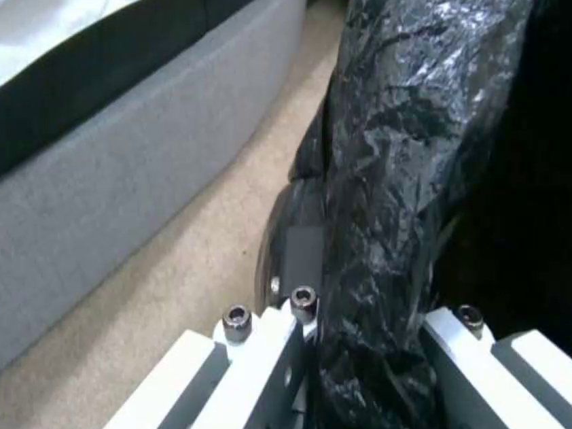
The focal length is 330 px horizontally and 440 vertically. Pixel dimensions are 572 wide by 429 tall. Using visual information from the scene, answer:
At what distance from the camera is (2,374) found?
0.420 m

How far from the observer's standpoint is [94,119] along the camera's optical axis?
0.409 meters

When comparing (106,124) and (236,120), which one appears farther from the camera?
(236,120)

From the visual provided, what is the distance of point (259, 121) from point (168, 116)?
0.261 metres

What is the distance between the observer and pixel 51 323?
1.480ft

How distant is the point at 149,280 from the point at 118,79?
21.7cm

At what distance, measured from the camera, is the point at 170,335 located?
0.458 metres

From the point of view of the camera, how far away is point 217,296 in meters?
0.491

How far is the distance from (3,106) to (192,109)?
0.817 ft

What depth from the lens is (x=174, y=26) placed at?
0.473 meters

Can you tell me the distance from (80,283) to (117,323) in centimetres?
6.4

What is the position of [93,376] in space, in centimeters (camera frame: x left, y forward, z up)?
(24.1, 42.5, -15.2)

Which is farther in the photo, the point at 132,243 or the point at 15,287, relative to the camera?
the point at 132,243

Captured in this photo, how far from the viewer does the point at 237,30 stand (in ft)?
1.938

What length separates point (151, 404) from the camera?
74 millimetres

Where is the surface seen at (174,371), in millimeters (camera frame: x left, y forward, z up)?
(27, 82, -29)

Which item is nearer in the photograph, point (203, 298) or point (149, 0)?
point (149, 0)

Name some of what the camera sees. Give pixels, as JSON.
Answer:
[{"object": "bag", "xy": [380, 190]}]
